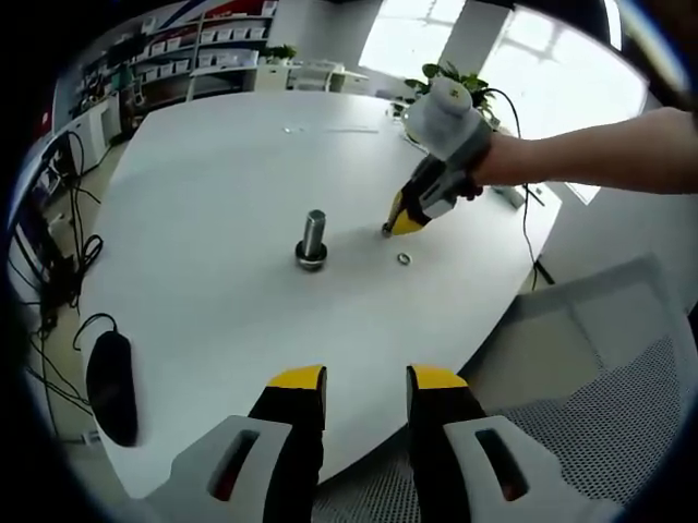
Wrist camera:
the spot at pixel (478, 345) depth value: 252 mm.
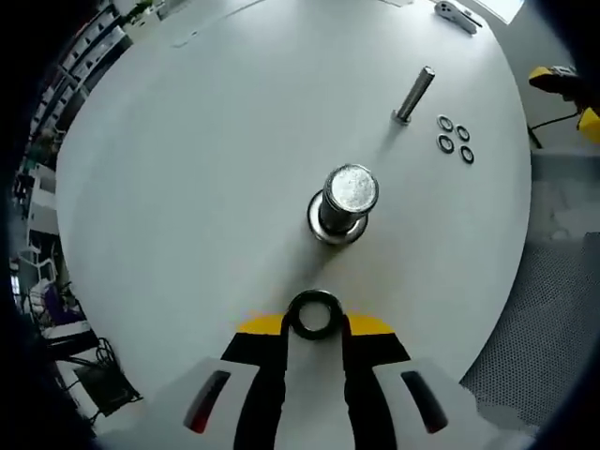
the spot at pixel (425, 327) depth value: 122 mm.
